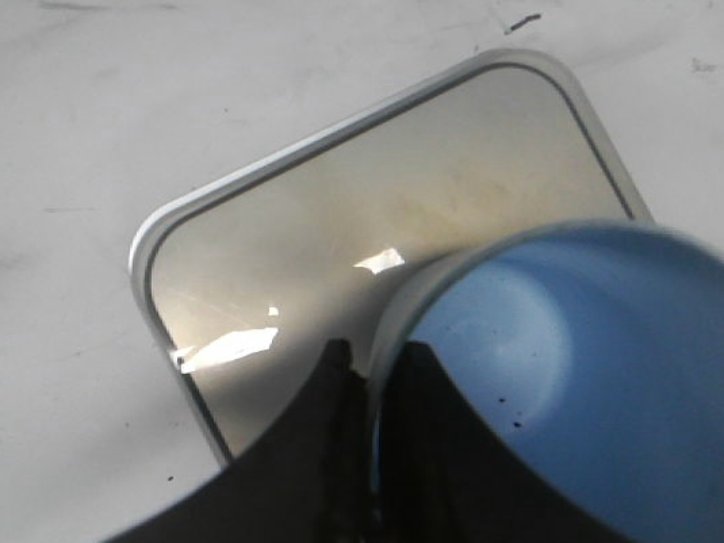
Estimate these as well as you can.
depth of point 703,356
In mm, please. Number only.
157
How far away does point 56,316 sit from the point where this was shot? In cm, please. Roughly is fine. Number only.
22
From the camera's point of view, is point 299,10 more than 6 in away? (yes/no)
yes
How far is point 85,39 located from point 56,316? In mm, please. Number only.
92
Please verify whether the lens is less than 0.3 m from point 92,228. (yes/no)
yes
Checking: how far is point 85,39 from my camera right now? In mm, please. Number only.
223
